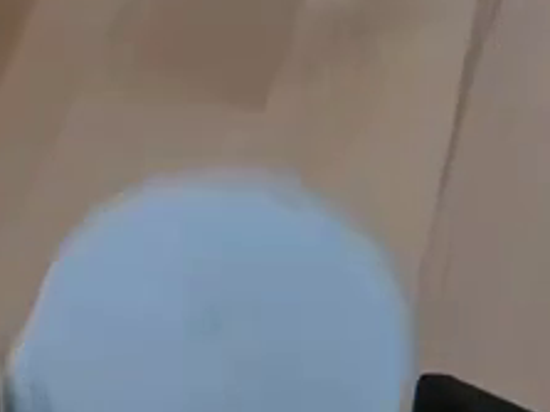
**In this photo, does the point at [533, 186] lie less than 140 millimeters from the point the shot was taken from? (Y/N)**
N.

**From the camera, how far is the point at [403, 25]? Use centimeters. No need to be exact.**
I'd estimate 23 centimeters.

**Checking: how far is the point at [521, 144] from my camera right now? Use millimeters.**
The camera is 216 millimeters from the point at [521, 144].

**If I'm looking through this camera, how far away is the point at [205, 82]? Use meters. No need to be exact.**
The camera is 0.21 meters from the point at [205, 82].

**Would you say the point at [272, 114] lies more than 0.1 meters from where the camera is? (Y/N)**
Y.

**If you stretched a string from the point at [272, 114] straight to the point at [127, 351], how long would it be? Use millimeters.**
133 millimeters

